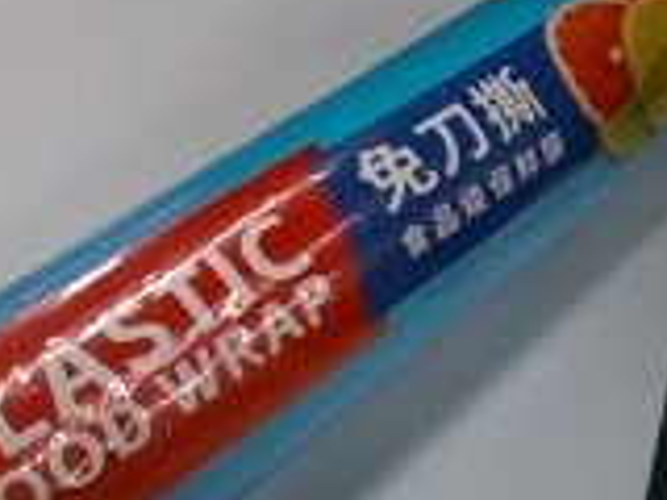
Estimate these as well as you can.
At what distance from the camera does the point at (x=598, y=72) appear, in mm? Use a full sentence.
The depth of the point at (x=598, y=72) is 220 mm.
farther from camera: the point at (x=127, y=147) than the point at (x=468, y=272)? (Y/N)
Y.
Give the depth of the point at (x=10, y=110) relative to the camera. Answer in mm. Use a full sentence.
From the viewpoint of this photo, the point at (x=10, y=110) is 301 mm away.
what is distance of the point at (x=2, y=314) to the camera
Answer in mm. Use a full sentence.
From the lens, the point at (x=2, y=314) is about 148 mm away.
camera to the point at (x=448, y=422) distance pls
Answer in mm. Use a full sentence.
The distance from the camera to the point at (x=448, y=422) is 208 mm.
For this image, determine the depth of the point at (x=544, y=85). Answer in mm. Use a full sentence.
The point at (x=544, y=85) lies at roughly 211 mm from the camera.
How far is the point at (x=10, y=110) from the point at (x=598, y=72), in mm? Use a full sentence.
The point at (x=10, y=110) and the point at (x=598, y=72) sit about 185 mm from each other.
